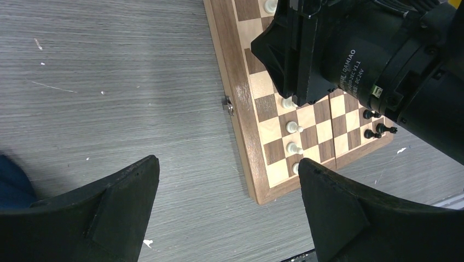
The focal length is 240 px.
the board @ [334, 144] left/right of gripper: right
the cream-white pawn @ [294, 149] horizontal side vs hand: right
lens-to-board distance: 14 inches
